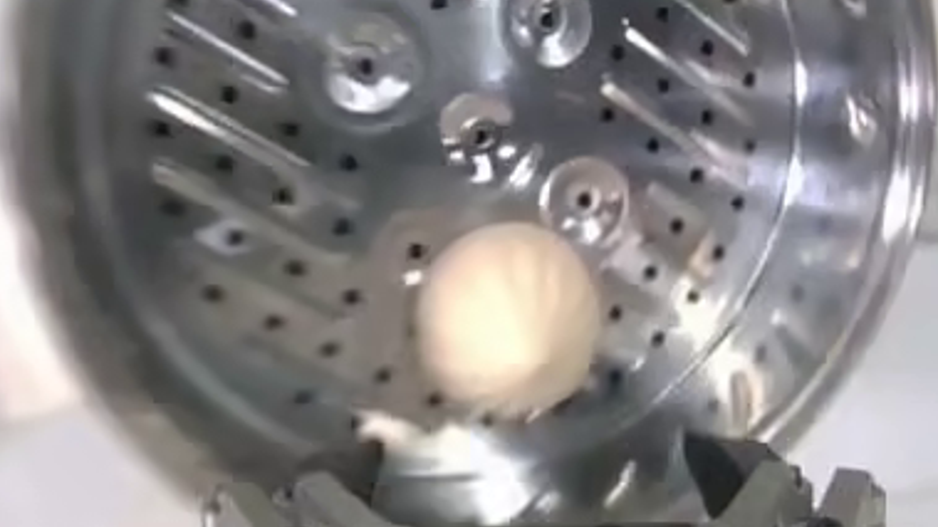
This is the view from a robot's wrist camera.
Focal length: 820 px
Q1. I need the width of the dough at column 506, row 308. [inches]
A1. It's about 2.7 in across.

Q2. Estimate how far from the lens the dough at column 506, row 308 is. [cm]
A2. About 29.7 cm.

